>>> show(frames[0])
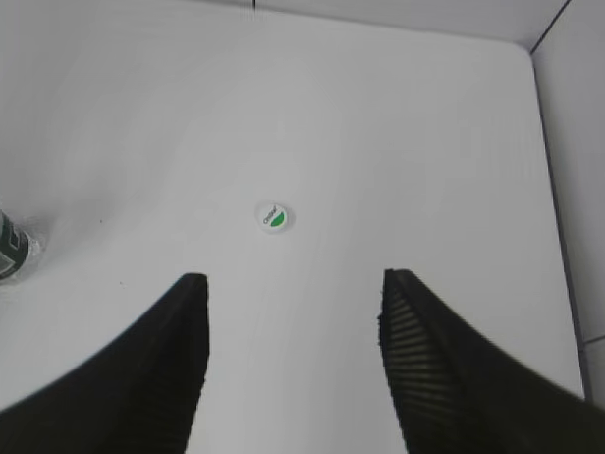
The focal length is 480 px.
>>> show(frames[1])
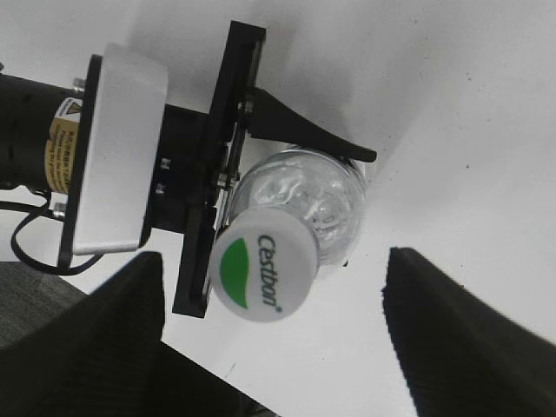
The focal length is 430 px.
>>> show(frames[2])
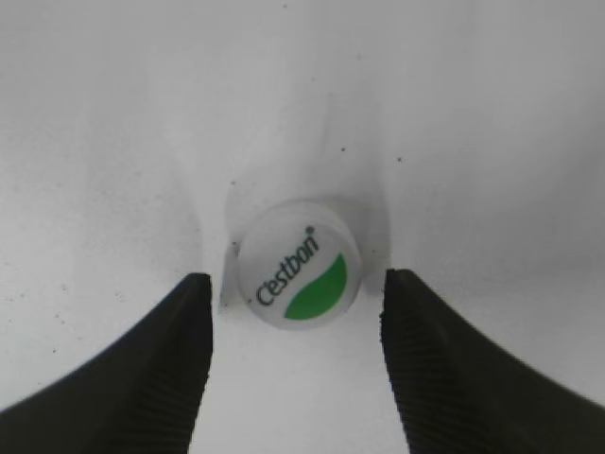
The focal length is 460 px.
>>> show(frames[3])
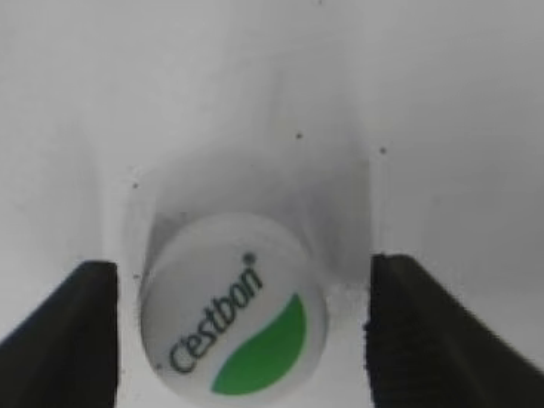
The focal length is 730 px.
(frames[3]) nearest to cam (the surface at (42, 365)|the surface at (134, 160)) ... surface at (42, 365)
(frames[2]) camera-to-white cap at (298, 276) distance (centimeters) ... 10.6
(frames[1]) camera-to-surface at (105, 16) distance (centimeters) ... 30.1
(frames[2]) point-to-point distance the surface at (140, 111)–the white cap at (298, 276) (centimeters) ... 5.4
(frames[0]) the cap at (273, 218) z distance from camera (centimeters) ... 52.5
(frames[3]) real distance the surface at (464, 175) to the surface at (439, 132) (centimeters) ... 0.8
